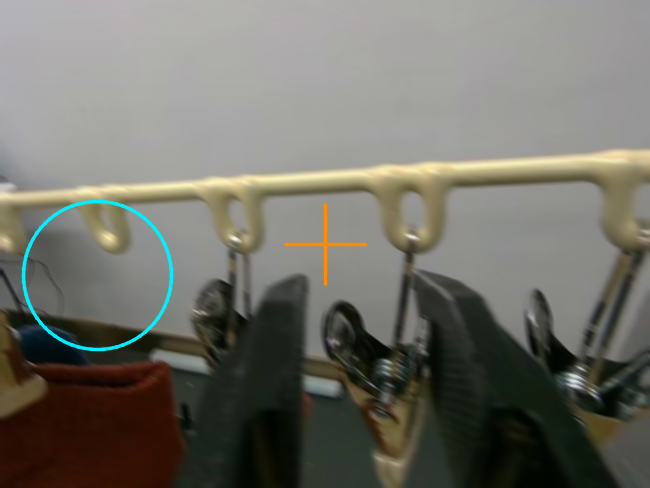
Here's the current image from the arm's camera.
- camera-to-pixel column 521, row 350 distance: 3 inches.
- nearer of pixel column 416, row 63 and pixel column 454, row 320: Pixel column 454, row 320.
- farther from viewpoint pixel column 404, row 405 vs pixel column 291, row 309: Pixel column 404, row 405.
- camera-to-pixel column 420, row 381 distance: 4 inches.
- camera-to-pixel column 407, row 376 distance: 4 inches.
